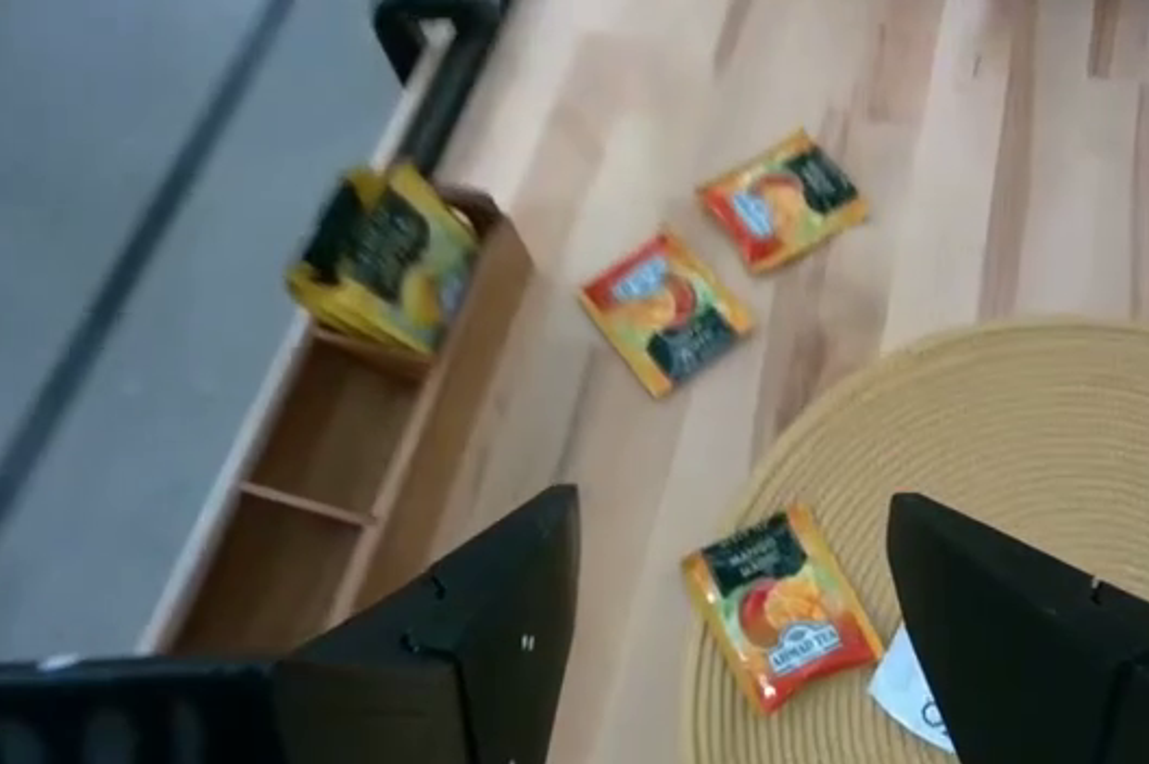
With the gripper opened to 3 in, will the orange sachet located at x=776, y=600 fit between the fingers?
Yes
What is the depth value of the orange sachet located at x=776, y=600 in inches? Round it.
The depth is 12 in.
